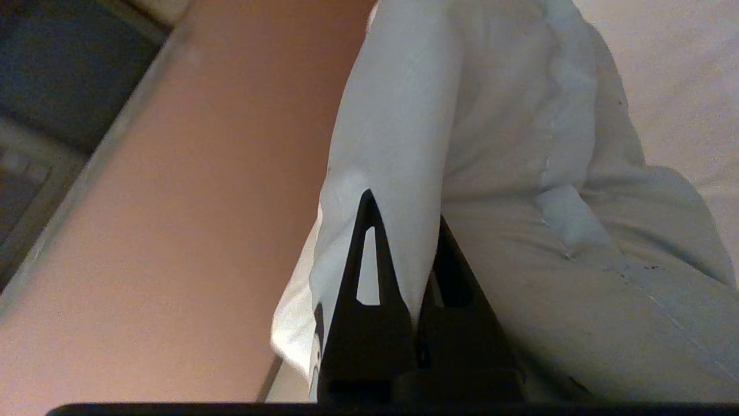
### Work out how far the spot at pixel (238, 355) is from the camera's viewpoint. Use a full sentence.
The estimated depth of the spot at pixel (238, 355) from the camera is 1.46 meters.

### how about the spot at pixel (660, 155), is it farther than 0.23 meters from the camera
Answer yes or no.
yes

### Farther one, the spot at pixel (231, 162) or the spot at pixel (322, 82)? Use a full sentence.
Seen from the camera, of the spot at pixel (231, 162) and the spot at pixel (322, 82) the further one is the spot at pixel (322, 82).

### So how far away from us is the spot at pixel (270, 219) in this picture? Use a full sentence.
The spot at pixel (270, 219) is at a depth of 1.60 meters.

